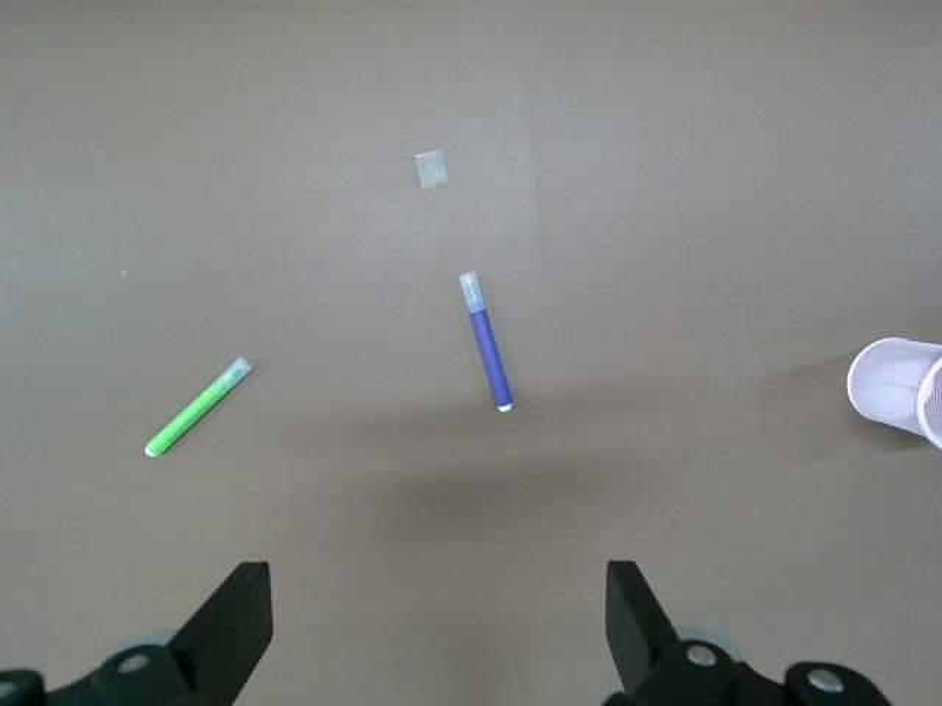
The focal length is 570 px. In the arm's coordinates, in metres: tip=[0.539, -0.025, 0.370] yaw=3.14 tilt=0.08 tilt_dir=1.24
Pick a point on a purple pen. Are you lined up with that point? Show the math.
Purple pen: at (489, 341)
Where the gripper would land: (474, 361)
Gap right in the image ~ 0.015 m
Gap up in the image ~ 0.020 m
Image right, in the arm's axes = (cos(yaw), sin(yaw)) = (cos(3.14), sin(3.14)) = (-1.000, 0.002)
Image up, in the arm's axes = (-sin(yaw), cos(yaw)) = (-0.002, -1.000)
Move = gap right * image right + gap up * image up = 0.015 * (-1.000, 0.002) + 0.020 * (-0.002, -1.000) = (-0.015, -0.020) m
New position = tip + move = (0.539, -0.025) + (-0.015, -0.020) = (0.524, -0.045) m
Distance to move = sqrt((-0.015)**2 + (-0.020)**2) = 0.025 m
Lined up (within 0.02 m)? 0.025 >= 0.02, so no
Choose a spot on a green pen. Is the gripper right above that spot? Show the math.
Green pen: at (197, 406)
Where the gripper would land: (474, 361)
Gap right in the image ~ -0.262 m
Gap up in the image ~ -0.036 m
Image right, in the arm's axes = (cos(yaw), sin(yaw)) = (cos(3.14), sin(3.14)) = (-1.000, 0.002)
Image up, in the arm's axes = (-sin(yaw), cos(yaw)) = (-0.002, -1.000)
Move = gap right * image right + gap up * image up = -0.262 * (-1.000, 0.002) + (-0.036) * (-0.002, -1.000) = (0.262, 0.035) m
New position = tip + move = (0.539, -0.025) + (0.262, 0.035) = (0.801, 0.010) m
Distance to move = sqrt(0.262**2 + 0.035**2) = 0.264 m
Lined up (within 0.02 m)? 0.264 >= 0.02, so no
